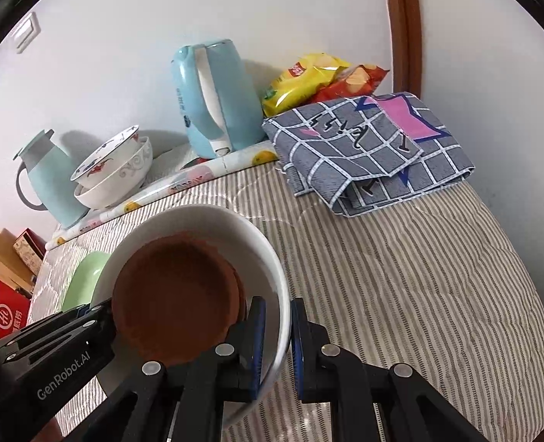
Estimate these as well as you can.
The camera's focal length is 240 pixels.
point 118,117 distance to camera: 16.6 inches.
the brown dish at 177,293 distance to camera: 4.9 inches.
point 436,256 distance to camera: 8.3 inches.
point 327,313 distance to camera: 8.0 inches.
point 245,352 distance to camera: 2.9 inches.
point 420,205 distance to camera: 10.2 inches.
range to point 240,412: 2.7 inches.
